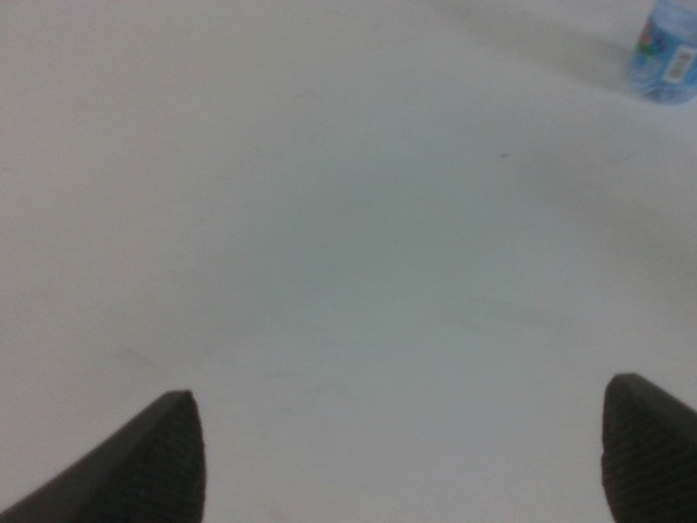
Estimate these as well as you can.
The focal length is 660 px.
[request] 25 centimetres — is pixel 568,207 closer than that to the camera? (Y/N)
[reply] N
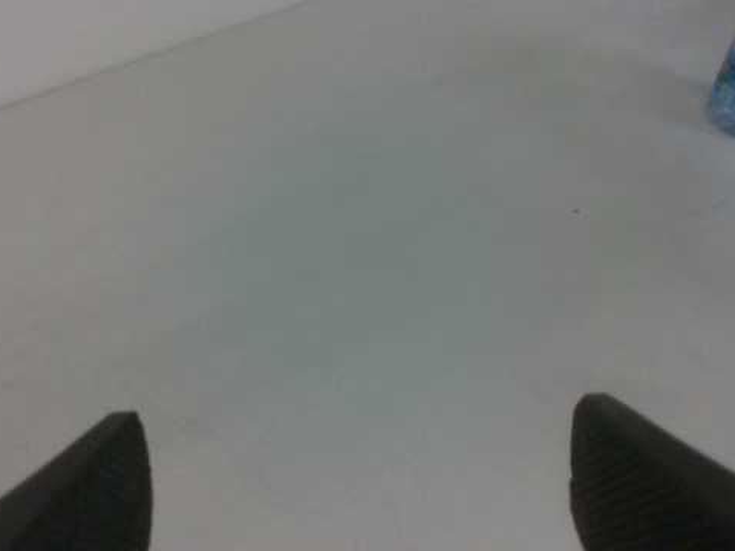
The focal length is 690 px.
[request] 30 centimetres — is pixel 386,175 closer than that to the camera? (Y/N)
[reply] N
